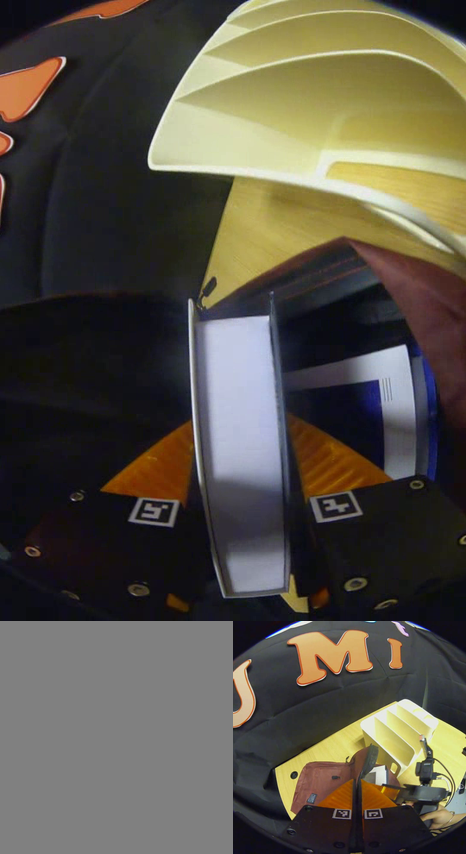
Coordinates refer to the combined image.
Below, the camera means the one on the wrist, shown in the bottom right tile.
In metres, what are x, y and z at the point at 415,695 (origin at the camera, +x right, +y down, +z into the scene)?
(0.688, -0.518, 0.854)

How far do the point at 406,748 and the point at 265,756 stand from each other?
72.2cm

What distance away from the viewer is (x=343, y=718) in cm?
61.8

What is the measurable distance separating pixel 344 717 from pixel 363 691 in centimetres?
21.2

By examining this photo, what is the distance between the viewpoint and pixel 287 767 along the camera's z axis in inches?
21.81

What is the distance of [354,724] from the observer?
28.57 inches

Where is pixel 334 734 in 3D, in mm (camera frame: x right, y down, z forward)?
(-98, -21, 680)

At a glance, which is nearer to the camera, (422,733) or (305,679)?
(305,679)

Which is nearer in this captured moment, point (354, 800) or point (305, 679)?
point (354, 800)

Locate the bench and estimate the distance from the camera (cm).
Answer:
(328,749), 60.6 cm

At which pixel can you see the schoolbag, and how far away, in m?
[323, 779], 0.358 m

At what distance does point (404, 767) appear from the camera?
0.400 metres

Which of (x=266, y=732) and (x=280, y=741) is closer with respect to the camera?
(x=266, y=732)

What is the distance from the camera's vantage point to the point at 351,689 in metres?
0.488

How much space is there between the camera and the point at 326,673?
35.5 cm

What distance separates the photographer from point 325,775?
0.367m

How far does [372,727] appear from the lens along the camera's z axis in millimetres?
473

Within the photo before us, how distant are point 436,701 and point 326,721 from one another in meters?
1.167

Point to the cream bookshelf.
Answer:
(397,734)

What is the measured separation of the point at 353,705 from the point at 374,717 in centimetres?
19.7
